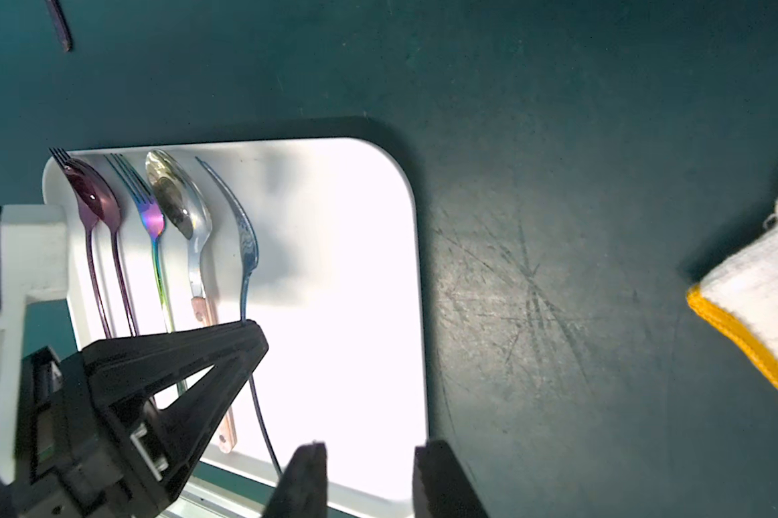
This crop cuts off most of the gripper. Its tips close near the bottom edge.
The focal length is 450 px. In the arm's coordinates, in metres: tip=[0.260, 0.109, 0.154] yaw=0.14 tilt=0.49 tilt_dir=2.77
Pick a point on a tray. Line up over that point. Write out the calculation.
Tray: at (323, 192)
Going straight down, the gripper lands at: (496, 274)
Gap right in the image ≈ -0.096 m
Gap up in the image ≈ 0.032 m
Image right, in the arm's axes = (cos(yaw), sin(yaw)) = (cos(0.14), sin(0.14)) = (0.990, 0.140)
Image up, in the arm's axes = (-sin(yaw), cos(yaw)) = (-0.140, 0.990)
Move = gap right × image right + gap up × image up = -0.096 × (0.990, 0.140) + 0.032 × (-0.140, 0.990) = (-0.100, 0.018) m
New position = tip + move = (0.260, 0.109) + (-0.100, 0.018) = (0.160, 0.127) m
Distance to move = √((-0.100)² + 0.018²) = 0.102 m
Lined up to begin with (within 0.02 m)? 0.102 ≥ 0.02, so no
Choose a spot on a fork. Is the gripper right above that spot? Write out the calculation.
Fork: at (149, 211)
Going straight down, the gripper lands at: (496, 274)
Gap right in the image ≈ -0.233 m
Gap up in the image ≈ 0.010 m
Image right, in the arm's axes = (cos(yaw), sin(yaw)) = (cos(0.14), sin(0.14)) = (0.990, 0.140)
Image up, in the arm's axes = (-sin(yaw), cos(yaw)) = (-0.140, 0.990)
Move = gap right × image right + gap up × image up = -0.233 × (0.990, 0.140) + 0.010 × (-0.140, 0.990) = (-0.232, -0.023) m
New position = tip + move = (0.260, 0.109) + (-0.232, -0.023) = (0.028, 0.086) m
Distance to move = √((-0.232)² + (-0.023)²) = 0.233 m
Lined up (within 0.02 m)? 0.233 ≥ 0.02, so no
